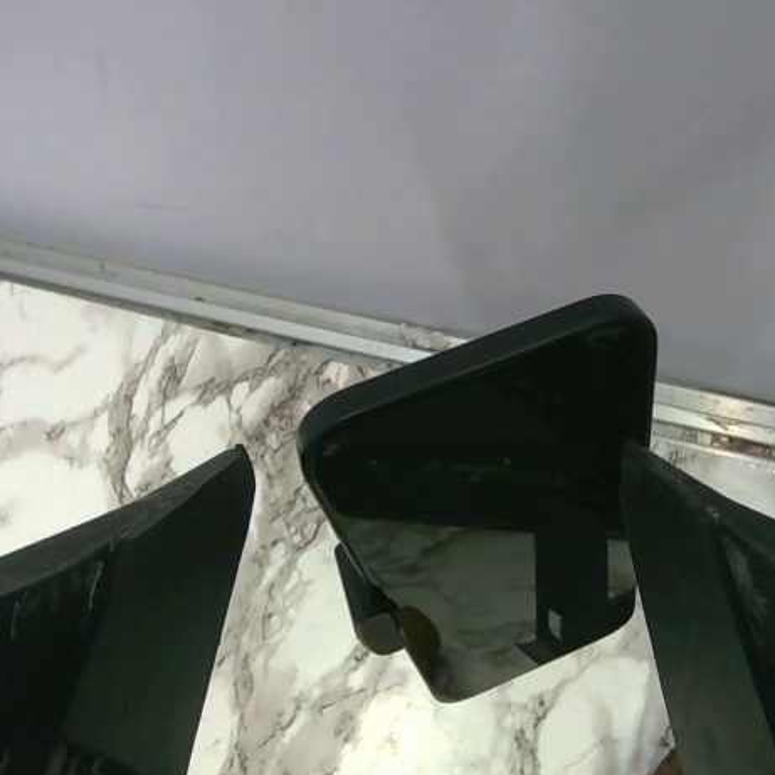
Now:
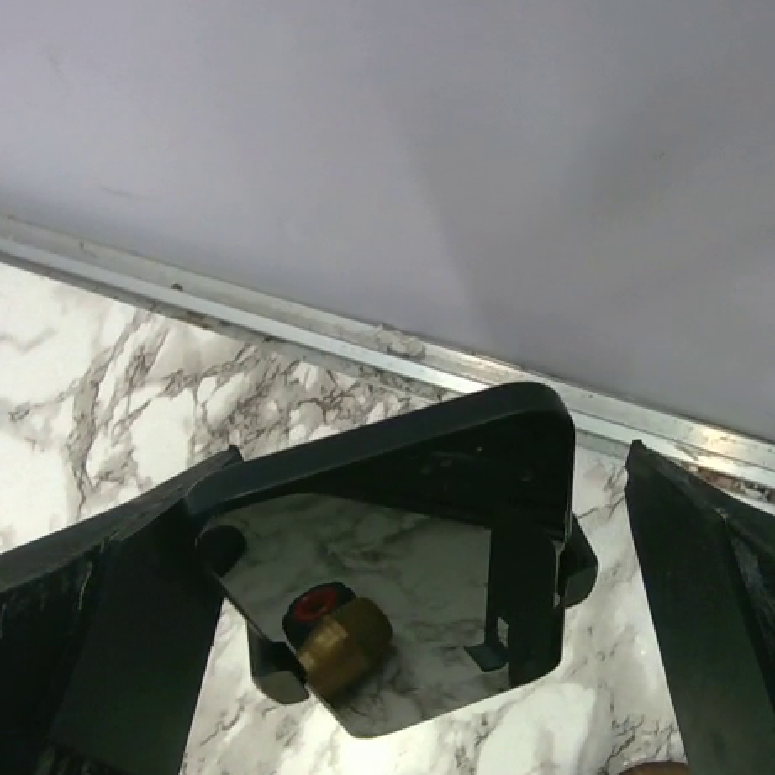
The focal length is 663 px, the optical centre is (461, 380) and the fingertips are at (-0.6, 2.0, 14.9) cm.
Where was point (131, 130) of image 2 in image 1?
[164, 136]
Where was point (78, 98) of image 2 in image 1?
[114, 107]
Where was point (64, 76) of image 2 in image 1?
[107, 87]
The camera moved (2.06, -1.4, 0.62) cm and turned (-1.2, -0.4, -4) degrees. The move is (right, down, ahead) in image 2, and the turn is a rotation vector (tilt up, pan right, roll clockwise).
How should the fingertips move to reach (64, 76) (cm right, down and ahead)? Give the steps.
In image 1: (107, 87)
Lens distortion: small
Corrected for the turn = (107, 87) rotated by (1.2, 0.4, 4) degrees = (131, 47)
Disparity in x = 131 - 64 = 67 px
Pixels from centre = 131 - 461 = -330 px
Depth = (focal length · move right - pixels from centre · move ahead) / disparity = (663 · 2.06 - (-330) · 0.62) / 67 = (1365.78 - (-204.6)) / 67 = 1570.38 / 67 = 23.4 cm
Right of the camera ≈ -14.3 cm
Down from the camera ≈ -10.9 cm
Offset = (right, down, depth) - fingertips = (-14.3, -10.9, 23.4) - (-0.6, 2.0, 14.9) = (-13.7, -12.9, 8.5) cm
Would closing now pinch that exact spot? no
